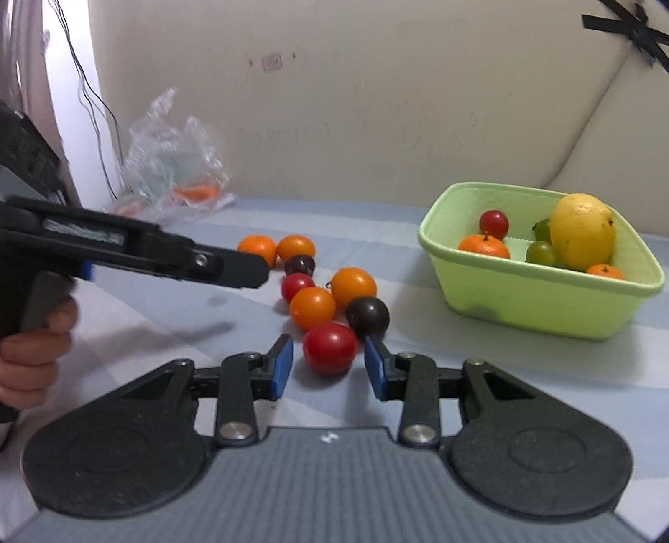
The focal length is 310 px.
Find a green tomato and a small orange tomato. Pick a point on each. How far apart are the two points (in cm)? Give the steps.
Green tomato: at (540, 253), depth ≈ 20.9 cm
Small orange tomato: at (312, 306), depth ≈ 19.4 cm
Gap across the image ≈ 18.4 cm
Depth gap = 20.9 - 19.4 = 1.5 cm
Distance = √(gap across the image² + depth gap²) = √(18.4² + 1.5²) = 18.5 cm
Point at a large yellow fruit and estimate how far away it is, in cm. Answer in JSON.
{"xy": [581, 223], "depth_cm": 17.8}
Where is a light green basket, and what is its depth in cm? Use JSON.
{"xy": [514, 293], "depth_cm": 15.4}
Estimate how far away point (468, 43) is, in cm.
25.9
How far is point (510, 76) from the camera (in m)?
0.26
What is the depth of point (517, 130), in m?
0.29
